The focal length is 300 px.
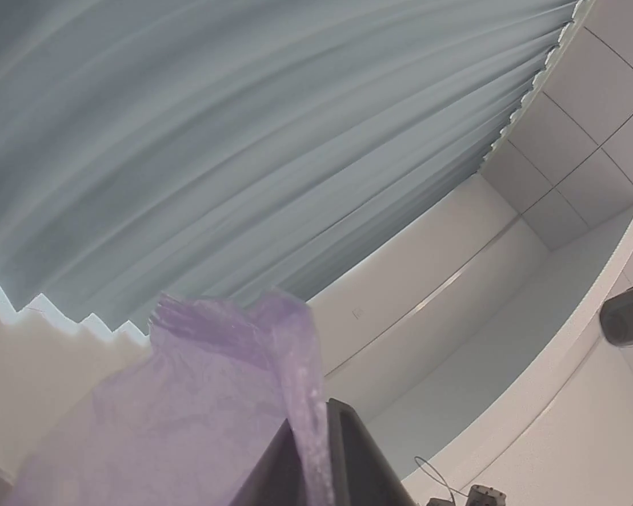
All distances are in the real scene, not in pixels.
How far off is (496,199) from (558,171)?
0.687 metres

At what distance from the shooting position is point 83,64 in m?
0.327

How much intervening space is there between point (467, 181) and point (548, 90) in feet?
3.625

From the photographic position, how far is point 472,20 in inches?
28.26

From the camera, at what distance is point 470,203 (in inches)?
95.65

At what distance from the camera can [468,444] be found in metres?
1.022

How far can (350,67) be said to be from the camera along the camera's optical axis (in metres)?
0.655

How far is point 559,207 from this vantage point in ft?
6.374

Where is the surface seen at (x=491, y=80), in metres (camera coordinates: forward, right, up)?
(1.141, 0.818, 0.807)

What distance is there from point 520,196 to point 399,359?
1.736m

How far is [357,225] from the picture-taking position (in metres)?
1.583

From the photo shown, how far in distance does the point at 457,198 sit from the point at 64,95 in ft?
8.766

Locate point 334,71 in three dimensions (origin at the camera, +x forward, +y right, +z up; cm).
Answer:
(64.6, 4.4, 43.8)

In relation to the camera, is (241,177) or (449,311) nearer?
(241,177)

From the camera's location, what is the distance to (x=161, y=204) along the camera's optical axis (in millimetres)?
648

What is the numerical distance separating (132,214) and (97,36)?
386 mm

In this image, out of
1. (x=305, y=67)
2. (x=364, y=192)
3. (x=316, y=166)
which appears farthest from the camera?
(x=364, y=192)

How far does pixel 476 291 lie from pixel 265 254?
187.9 cm

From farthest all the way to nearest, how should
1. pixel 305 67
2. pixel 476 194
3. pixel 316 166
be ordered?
pixel 476 194
pixel 316 166
pixel 305 67

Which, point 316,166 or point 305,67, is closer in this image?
point 305,67

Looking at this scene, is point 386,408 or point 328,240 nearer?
point 328,240

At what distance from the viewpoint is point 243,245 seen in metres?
1.031

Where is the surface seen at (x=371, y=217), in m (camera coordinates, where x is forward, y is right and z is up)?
(1.616, 0.305, 0.199)
